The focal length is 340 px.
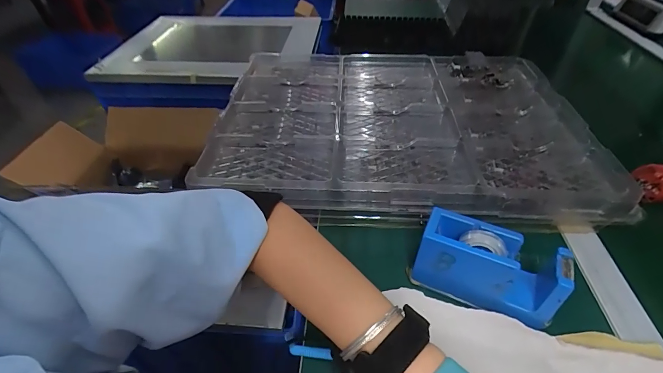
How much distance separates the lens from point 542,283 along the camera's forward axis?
1.122 ft

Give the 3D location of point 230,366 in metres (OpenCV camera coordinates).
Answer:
(-0.202, 0.361, 0.688)

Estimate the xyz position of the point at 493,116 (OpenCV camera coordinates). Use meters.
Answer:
(0.257, -0.111, 0.544)

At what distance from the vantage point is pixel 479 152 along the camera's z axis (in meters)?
0.481

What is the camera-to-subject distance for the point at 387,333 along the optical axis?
0.231 m

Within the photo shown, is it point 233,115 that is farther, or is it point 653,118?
point 653,118

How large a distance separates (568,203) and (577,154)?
113 millimetres

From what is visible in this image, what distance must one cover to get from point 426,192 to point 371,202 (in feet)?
0.218

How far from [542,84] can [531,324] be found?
0.442 m

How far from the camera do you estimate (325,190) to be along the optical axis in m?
0.411

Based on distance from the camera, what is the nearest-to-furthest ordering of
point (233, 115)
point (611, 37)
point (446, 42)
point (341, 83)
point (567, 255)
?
point (567, 255) < point (233, 115) < point (341, 83) < point (446, 42) < point (611, 37)

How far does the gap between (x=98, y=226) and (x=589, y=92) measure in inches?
50.81

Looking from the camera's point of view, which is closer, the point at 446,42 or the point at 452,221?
the point at 452,221

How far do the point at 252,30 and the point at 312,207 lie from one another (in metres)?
0.816

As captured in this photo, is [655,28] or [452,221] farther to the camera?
[655,28]

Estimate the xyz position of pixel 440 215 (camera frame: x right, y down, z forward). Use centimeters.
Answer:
(11.1, 2.9, 34.8)

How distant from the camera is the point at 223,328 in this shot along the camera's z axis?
72.8cm

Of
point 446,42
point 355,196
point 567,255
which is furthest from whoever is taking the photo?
point 446,42

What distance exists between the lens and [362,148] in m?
0.495

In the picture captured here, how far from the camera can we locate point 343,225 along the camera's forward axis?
1.429 ft

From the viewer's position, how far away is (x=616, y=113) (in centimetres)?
105.0

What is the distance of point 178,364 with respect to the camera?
67.9cm

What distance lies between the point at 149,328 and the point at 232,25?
96.3 cm
